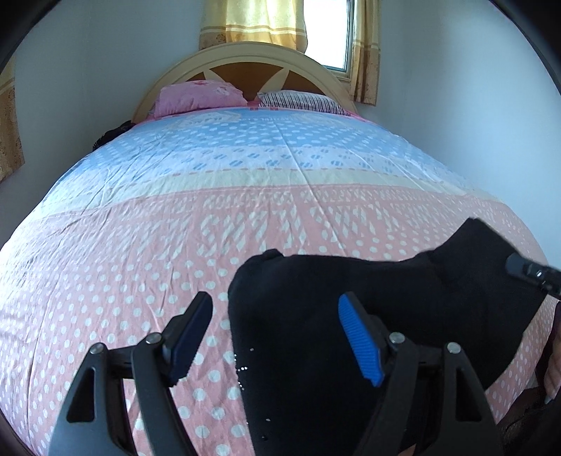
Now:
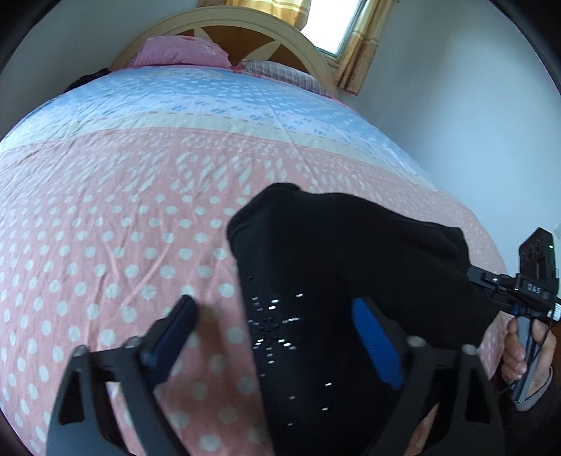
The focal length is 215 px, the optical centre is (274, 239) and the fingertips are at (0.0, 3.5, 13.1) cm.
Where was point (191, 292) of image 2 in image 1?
[215, 341]
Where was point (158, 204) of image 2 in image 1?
[188, 269]
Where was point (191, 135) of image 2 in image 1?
[212, 196]
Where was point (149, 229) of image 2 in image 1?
[182, 292]
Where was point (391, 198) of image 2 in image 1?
[409, 221]
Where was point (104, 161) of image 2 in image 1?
[139, 231]
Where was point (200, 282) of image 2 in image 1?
[222, 333]
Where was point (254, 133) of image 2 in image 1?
[270, 182]
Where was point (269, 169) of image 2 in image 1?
[284, 220]
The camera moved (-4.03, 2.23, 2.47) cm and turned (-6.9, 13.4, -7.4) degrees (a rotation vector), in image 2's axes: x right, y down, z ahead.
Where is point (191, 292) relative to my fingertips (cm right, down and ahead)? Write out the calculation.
Same point in image 1: (215, 341)
Lens distortion: significant, but it mostly cancels in the depth
With the camera's turn undone = (215, 341) rotated by (6.9, -13.4, 7.4) degrees = (148, 307)
Parallax in x = 148 - 191 = -43 px
Pixels from centre = 148 - 274 = -126 px
Depth = (focal length · move right - pixels from centre · move ahead) / parallax = (215 · (-4.03) - (-126) · 2.47) / (-43) = (-866.45 - (-311.22)) / (-43) = -555.23 / (-43) = 12.9 cm
Right of the camera ≈ -5.4 cm
Down from the camera ≈ 3.4 cm
Offset = (right, down, depth) - fingertips = (-5.4, 3.4, 12.9) - (0.0, 3.5, 13.1) = (-5.4, -0.1, -0.2) cm
If I closed now, would that point be between the fingertips? no
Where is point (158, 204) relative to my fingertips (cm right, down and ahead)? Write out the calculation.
Same point in image 1: (188, 269)
Lens distortion: too large to triangulate
Depth ≈ 15.8 cm
Right of the camera ≈ -9.5 cm
Down from the camera ≈ -2.9 cm
Offset = (right, down, depth) - fingertips = (-9.5, -2.9, 15.8) - (0.0, 3.5, 13.1) = (-9.5, -6.4, 2.7) cm
If I closed now, would that point be between the fingertips? no
